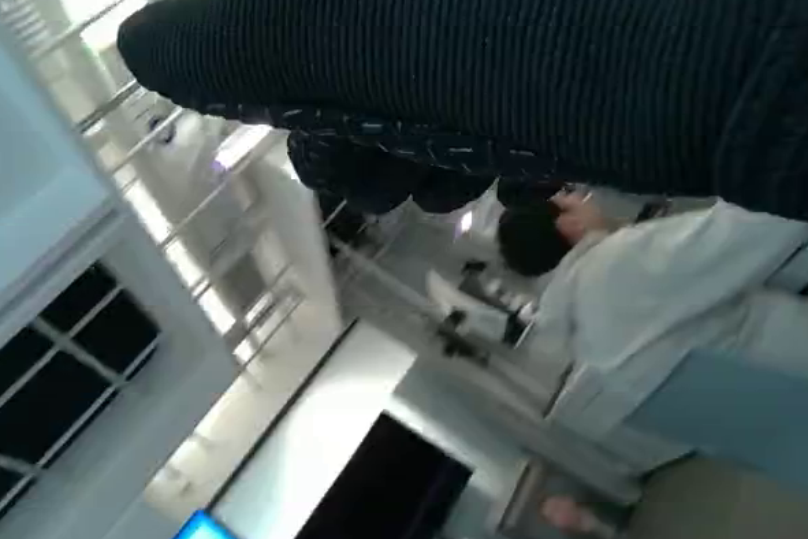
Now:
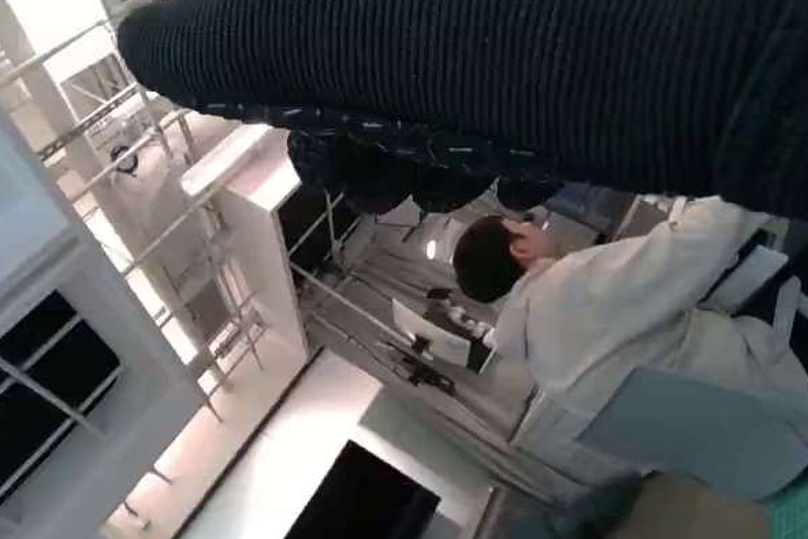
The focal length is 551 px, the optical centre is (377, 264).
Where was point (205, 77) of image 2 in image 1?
on the gripper
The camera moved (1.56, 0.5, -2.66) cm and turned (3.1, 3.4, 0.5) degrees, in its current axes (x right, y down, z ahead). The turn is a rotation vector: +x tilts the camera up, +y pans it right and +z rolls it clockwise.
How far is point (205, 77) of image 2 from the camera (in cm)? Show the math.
Same point in image 1: it moves with the camera, so can't triangulate
Depth ≈ 8.1 cm
